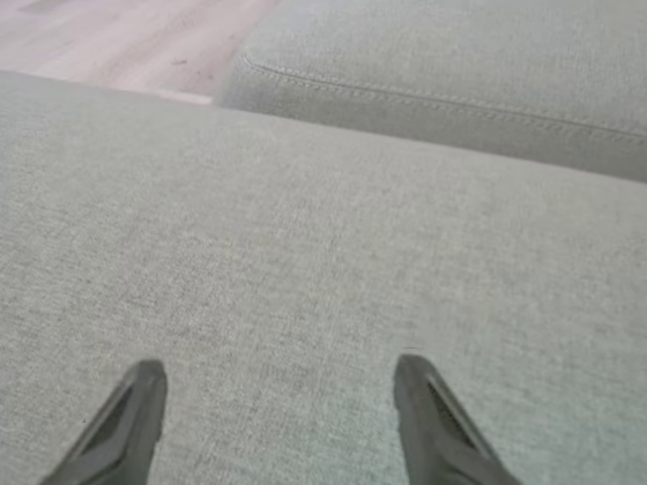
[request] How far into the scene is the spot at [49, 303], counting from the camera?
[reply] 16.8 centimeters
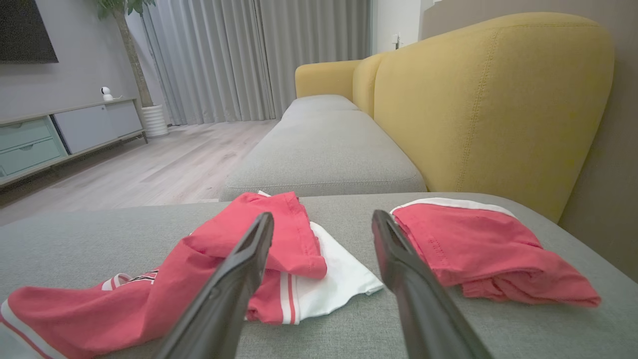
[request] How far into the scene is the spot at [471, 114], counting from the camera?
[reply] 51.4 centimeters
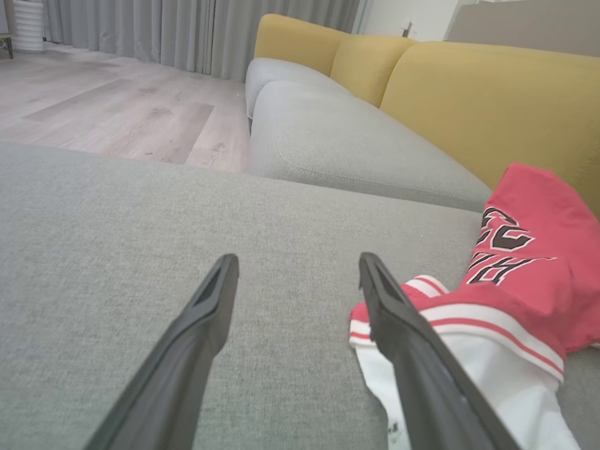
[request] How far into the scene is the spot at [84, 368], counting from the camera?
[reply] 13.8 centimeters
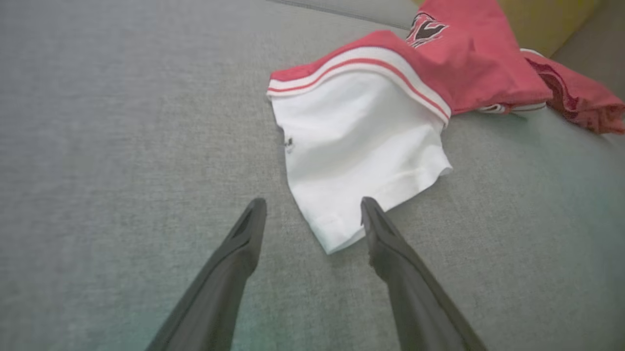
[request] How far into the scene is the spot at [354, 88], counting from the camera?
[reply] 14.2 centimeters
